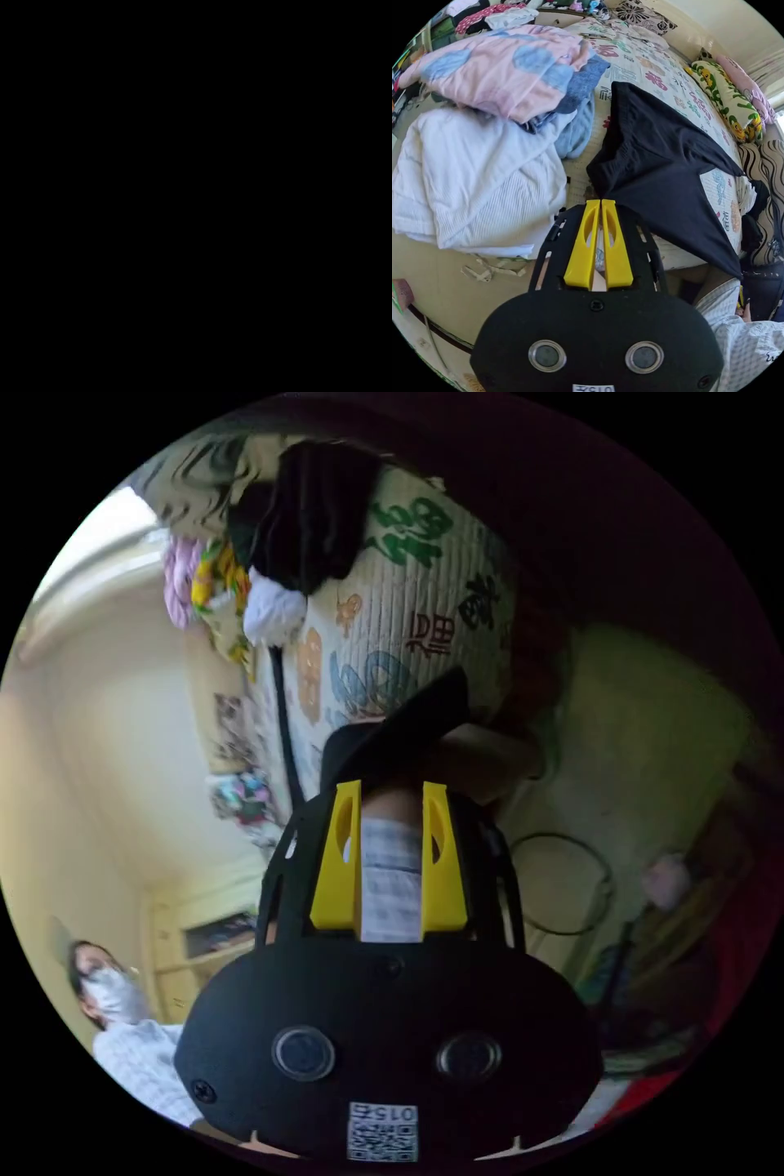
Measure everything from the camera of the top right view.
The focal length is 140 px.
**Less than 0.2 meters between the lens and the patterned bed at x=657, y=80? (yes/no)**
No

**need distance the patterned bed at x=657, y=80 to the surface at x=550, y=217
Tell me briefly.**
roughly 0.687 meters

**Let me check the distance from the surface at x=542, y=95 to the surface at x=690, y=112. Answer in a sentence.**
I'd say 0.648 meters.

**How far from the camera would you say the surface at x=542, y=95 is? Tell me briefly.**
About 0.103 meters from the camera.

**Range to the surface at x=678, y=122? Tell me briefly.**
Roughly 0.356 meters.

